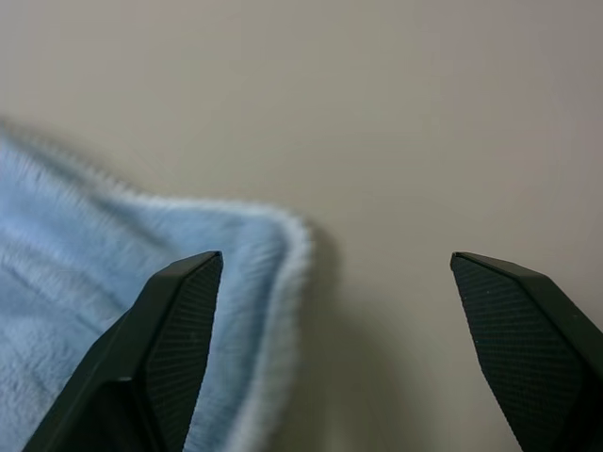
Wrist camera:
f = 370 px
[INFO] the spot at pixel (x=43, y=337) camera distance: 123 mm
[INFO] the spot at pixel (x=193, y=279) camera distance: 79 mm
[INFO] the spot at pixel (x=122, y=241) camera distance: 143 mm
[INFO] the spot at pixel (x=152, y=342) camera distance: 61 mm
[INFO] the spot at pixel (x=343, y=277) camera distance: 134 mm
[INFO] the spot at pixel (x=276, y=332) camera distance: 122 mm
